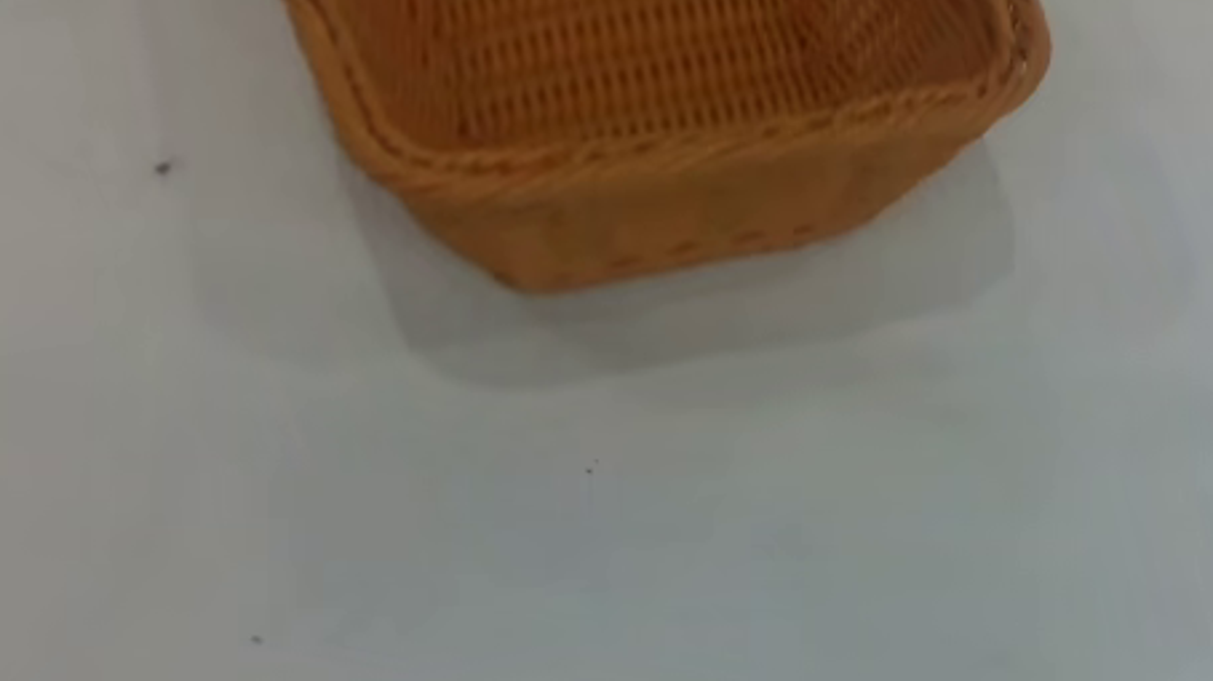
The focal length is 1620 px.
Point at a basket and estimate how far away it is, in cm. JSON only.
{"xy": [631, 17], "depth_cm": 54.8}
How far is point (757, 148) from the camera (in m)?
0.42
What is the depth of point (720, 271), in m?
0.52
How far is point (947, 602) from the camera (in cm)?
46.5
